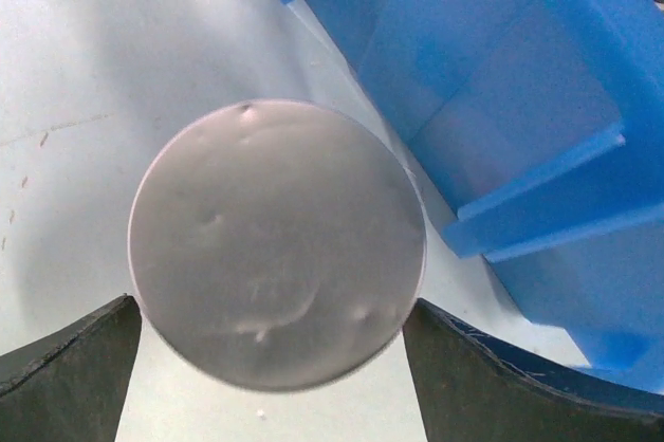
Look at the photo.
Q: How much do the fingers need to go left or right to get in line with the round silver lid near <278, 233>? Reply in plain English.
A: It's 0.003 m to the right.
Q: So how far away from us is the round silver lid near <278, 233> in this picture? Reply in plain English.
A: 0.124 m from the camera.
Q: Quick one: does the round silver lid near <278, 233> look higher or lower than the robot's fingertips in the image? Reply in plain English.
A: In the image, the round silver lid near <278, 233> appears higher than the robot's fingertips.
